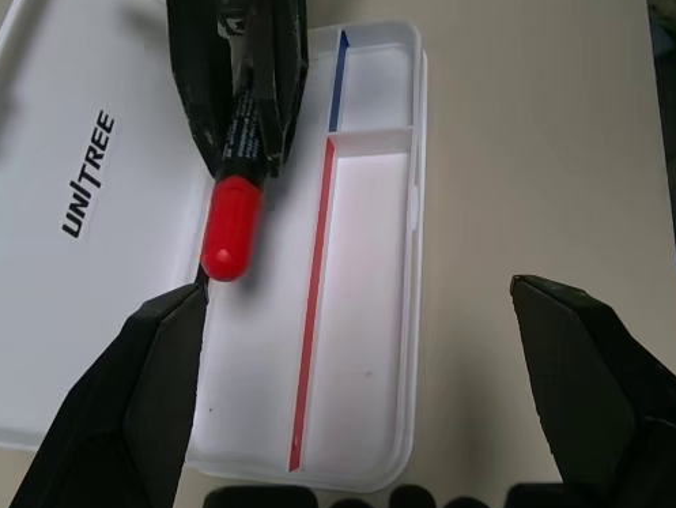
The range from the camera to point 508,271 is 199 mm.
Between point 157,66 and point 378,456, the one closer to the camera is point 378,456.
The range from the camera to point 227,303 is 210 mm.
Relative to the camera, point 537,462 sits at a depth of 168 mm.
